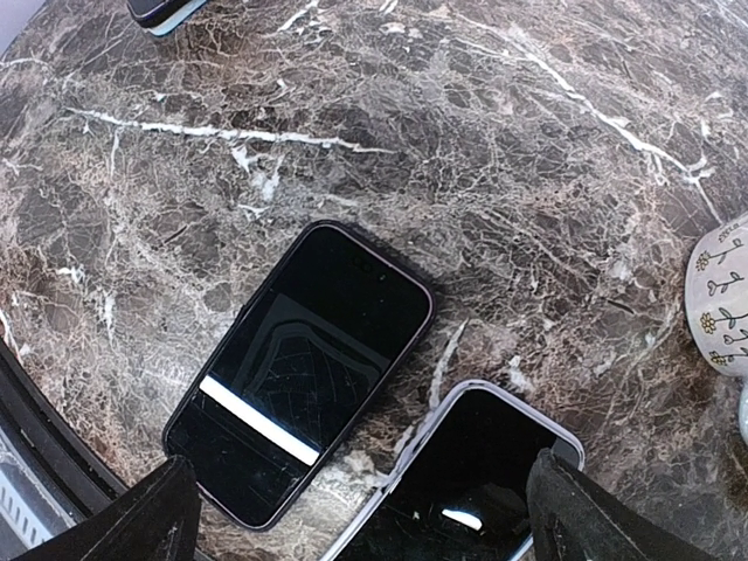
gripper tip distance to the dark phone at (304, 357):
91 mm
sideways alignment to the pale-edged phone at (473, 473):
Right: 47 mm
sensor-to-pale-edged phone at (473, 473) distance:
156 mm
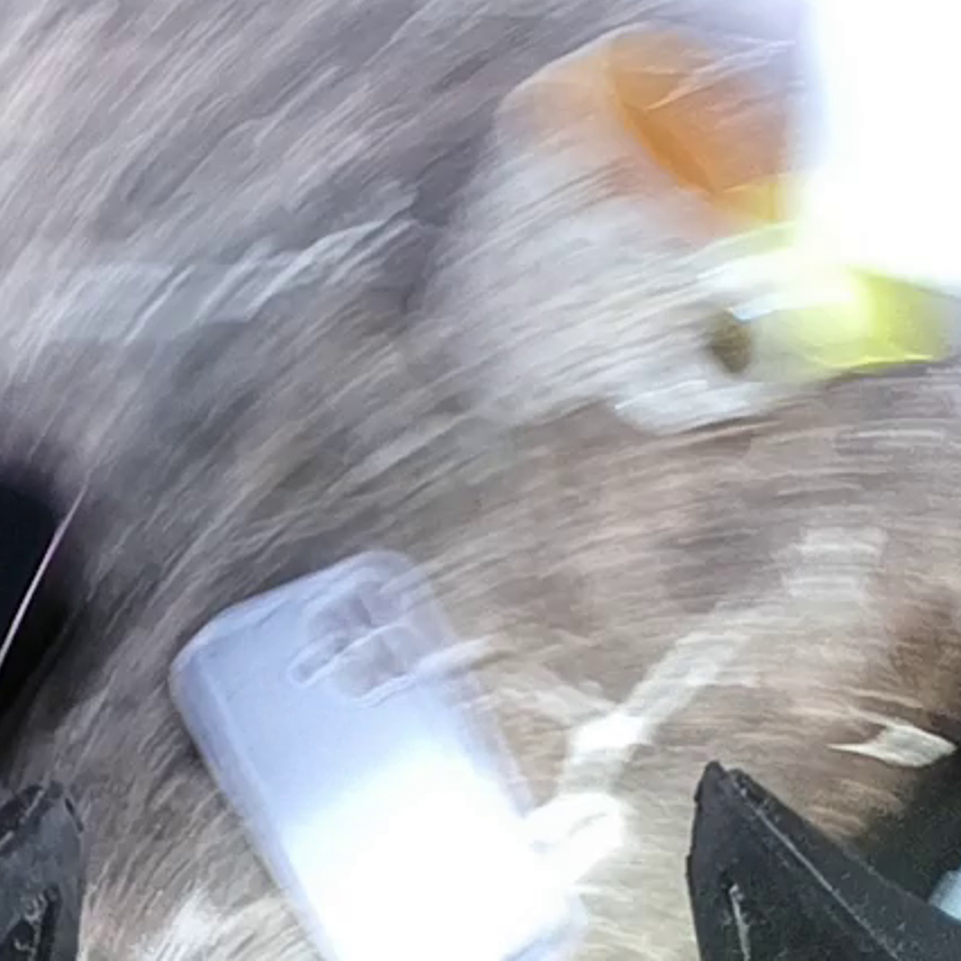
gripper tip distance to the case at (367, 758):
161 mm
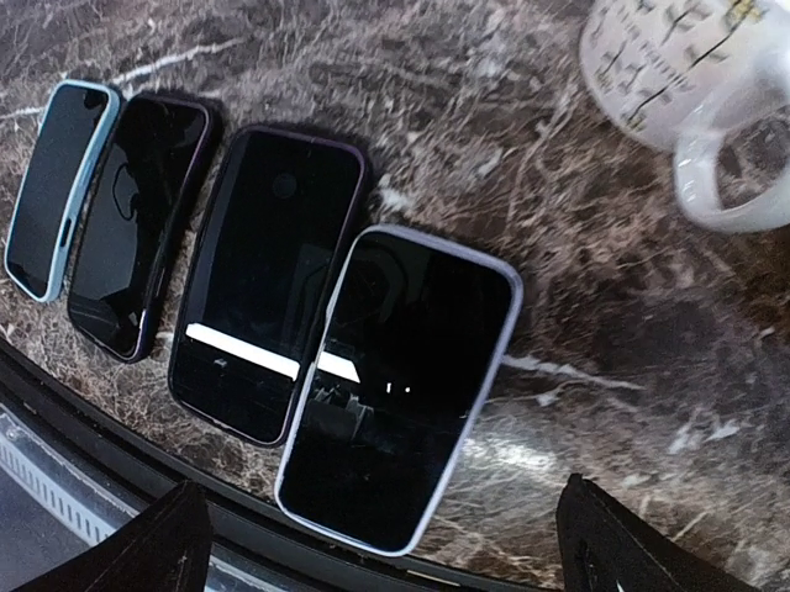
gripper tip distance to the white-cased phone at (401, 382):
85 mm
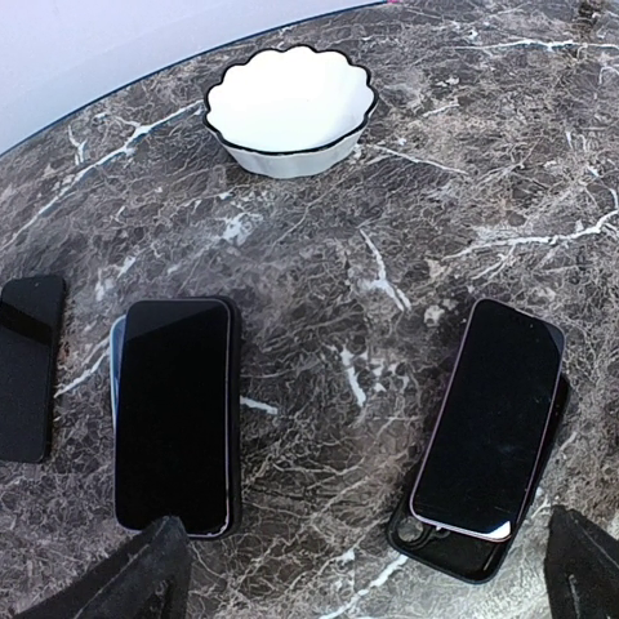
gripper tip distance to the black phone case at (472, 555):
186 mm
